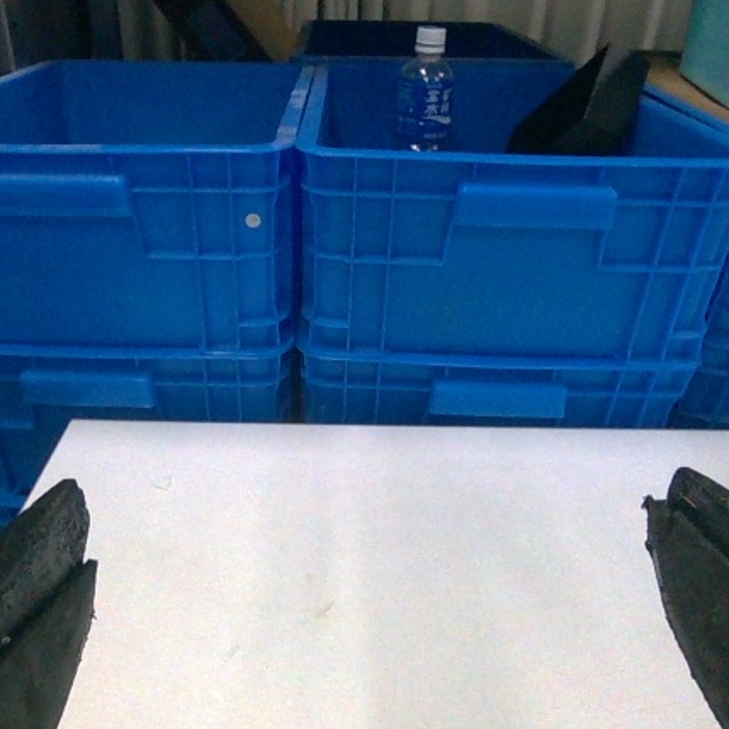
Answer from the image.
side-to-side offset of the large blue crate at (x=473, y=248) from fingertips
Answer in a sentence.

The horizontal offset in the image from the tool tip to the large blue crate at (x=473, y=248) is 10.2 cm to the right.

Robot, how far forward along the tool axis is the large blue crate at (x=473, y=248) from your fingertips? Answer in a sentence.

Moving straight along its axis, the tool tip reaches the level of the large blue crate at (x=473, y=248) after 37.1 cm.

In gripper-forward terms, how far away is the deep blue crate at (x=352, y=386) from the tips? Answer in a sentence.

Counting only the direction the gripper points, the deep blue crate at (x=352, y=386) is ahead of the jaw tips by 37.5 cm.

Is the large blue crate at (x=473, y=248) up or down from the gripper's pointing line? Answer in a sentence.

In the gripper frame, pointing straight at the large blue crate at (x=473, y=248) requires the gripper to move down.

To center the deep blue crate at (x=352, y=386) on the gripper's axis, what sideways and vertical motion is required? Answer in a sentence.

The sideways and vertical offset from the gripper's axis to the deep blue crate at (x=352, y=386) is 2.2 cm to the right and 22.8 cm down.

